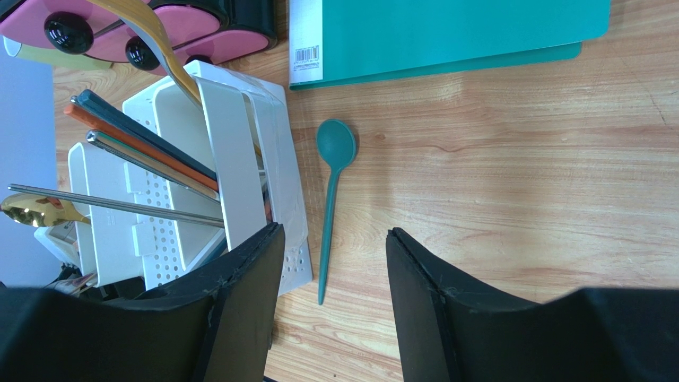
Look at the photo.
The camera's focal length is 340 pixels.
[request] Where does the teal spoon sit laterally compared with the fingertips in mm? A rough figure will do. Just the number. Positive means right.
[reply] +1
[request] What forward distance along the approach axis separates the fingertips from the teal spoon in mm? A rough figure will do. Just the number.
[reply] 145
